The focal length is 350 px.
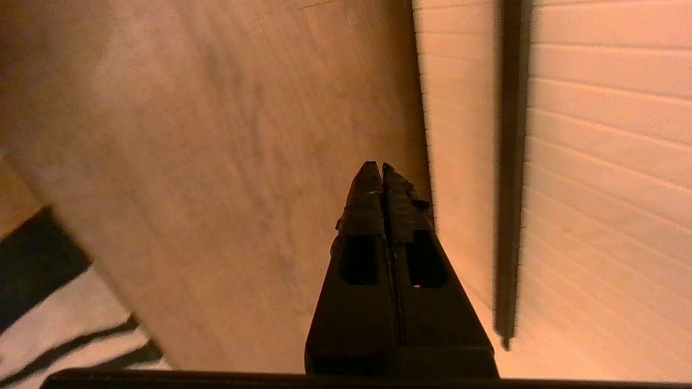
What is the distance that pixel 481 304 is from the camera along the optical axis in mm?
422
